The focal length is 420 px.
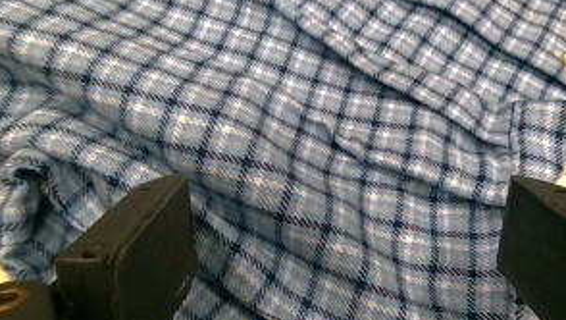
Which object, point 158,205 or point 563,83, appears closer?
point 158,205

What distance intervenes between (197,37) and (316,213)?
74 mm

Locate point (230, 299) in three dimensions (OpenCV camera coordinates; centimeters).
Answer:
(-1.3, 3.5, 10.4)

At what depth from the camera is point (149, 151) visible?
10.9cm

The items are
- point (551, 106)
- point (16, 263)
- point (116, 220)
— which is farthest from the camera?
point (551, 106)

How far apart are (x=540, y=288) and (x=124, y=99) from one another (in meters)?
0.100

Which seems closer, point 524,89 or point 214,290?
point 214,290

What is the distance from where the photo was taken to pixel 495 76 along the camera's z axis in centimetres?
13.7

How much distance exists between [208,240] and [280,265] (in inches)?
0.76

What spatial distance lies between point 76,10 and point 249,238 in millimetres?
83

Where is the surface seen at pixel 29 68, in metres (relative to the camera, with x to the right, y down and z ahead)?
(-0.063, -0.023, 0.110)

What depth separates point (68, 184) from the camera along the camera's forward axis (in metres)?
0.109

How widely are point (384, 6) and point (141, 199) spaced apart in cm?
11.6

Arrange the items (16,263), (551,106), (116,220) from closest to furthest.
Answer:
(116,220)
(16,263)
(551,106)

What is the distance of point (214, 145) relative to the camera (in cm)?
10.1

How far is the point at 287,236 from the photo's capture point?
0.100m

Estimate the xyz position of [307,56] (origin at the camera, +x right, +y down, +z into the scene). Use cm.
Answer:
(0.8, -3.4, 13.9)

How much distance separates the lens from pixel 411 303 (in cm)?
9.8

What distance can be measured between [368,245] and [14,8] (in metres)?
0.111

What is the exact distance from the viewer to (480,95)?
0.133 metres

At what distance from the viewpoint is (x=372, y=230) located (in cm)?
10.8

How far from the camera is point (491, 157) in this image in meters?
0.115

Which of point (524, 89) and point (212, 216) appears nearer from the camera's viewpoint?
point (212, 216)
